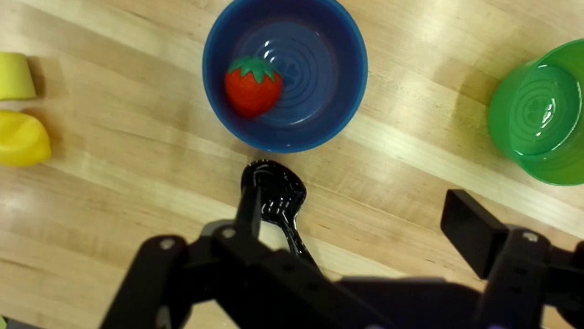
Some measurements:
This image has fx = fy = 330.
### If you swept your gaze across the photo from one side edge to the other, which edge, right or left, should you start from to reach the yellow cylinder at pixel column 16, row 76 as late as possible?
right

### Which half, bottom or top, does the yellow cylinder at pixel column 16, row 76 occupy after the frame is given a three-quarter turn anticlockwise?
top

